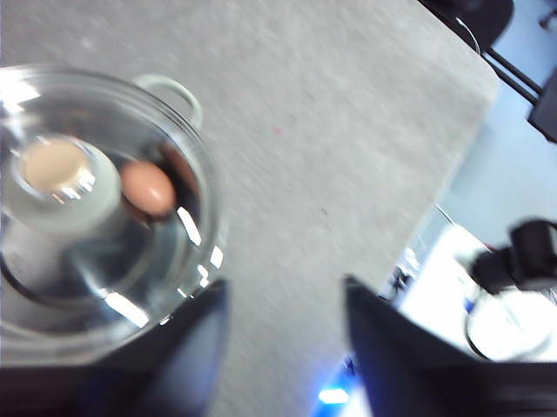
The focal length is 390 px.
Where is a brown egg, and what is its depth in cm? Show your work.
Pixel: (148, 188)
Endpoints: (122, 167), (172, 207)
Size in pixels = √((172 − 122)² + (207 − 167)²) = 64 px
Physical size ≈ 6.2 cm
Distance = focal length × physical size / size in pixels = 390 × 6.2 / 64 = 37.8 cm
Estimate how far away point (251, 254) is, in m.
0.479
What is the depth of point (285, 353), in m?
0.449
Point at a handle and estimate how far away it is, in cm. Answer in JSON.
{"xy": [150, 82], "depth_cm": 38.4}
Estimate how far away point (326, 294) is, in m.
0.493
